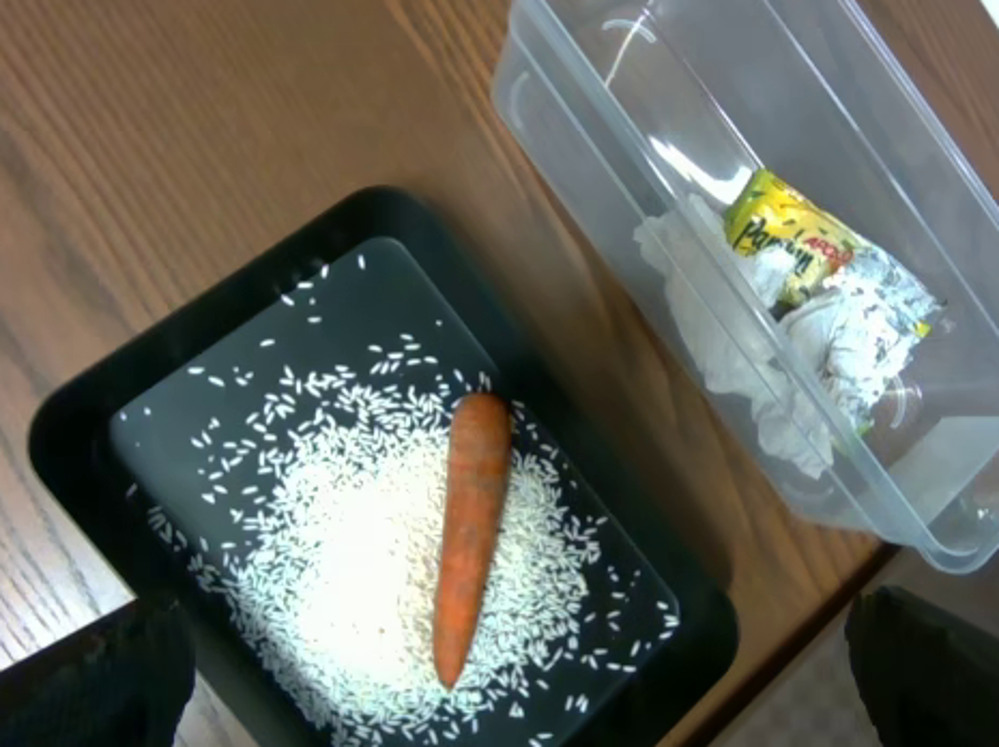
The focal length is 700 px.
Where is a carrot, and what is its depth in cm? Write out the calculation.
Location: (480, 430)
Opposite edges: (456, 682), (485, 394)
Size in the image = √((485 - 456)² + (682 - 394)²) = 289 px
Real size ≈ 12.9 cm
Depth = focal length × real size / size in the image = 700 × 12.9 / 289 = 31.2 cm
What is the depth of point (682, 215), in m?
0.273
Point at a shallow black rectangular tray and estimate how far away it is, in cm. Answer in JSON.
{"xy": [84, 473], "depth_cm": 28.9}
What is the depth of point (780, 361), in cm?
27.9
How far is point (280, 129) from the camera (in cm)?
33.3
